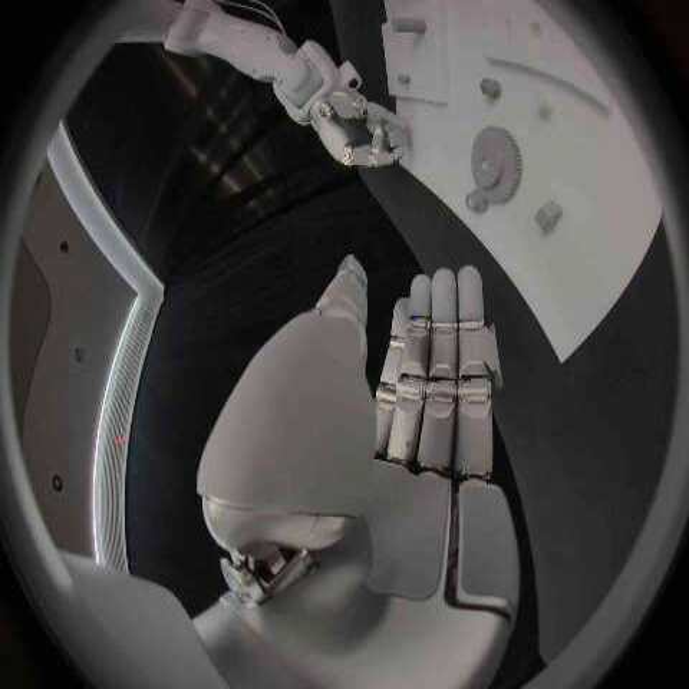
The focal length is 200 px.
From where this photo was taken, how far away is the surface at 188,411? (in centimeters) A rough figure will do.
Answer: 72 centimeters
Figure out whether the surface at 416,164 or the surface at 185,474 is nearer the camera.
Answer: The surface at 416,164
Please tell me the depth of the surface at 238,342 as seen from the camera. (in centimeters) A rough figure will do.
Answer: 85 centimeters
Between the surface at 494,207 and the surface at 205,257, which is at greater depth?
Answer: The surface at 205,257
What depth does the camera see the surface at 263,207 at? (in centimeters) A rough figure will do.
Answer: 135 centimeters
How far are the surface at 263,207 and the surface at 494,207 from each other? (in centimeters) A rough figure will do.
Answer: 165 centimeters
